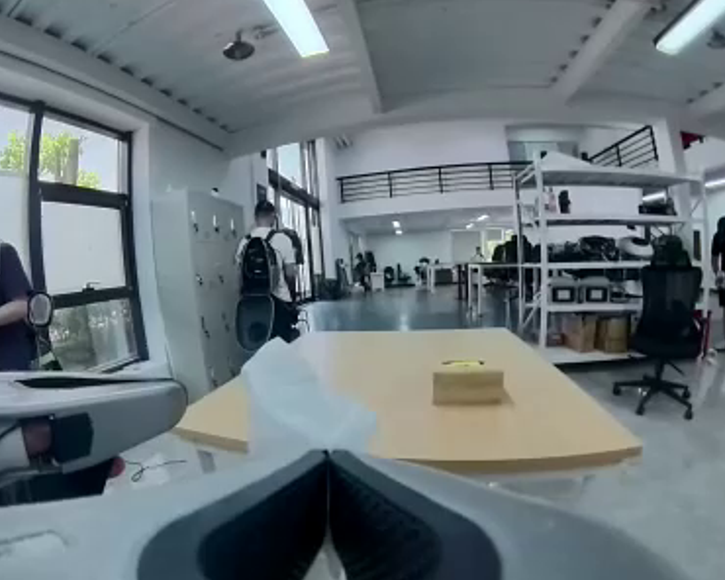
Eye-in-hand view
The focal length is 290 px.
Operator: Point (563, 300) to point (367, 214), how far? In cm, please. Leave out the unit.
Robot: 346.4
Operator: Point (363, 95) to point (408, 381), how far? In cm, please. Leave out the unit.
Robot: 291.2
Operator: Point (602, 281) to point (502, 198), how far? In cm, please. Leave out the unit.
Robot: 282.2
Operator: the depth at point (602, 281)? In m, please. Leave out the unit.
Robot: 2.331
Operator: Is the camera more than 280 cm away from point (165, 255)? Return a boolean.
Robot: false
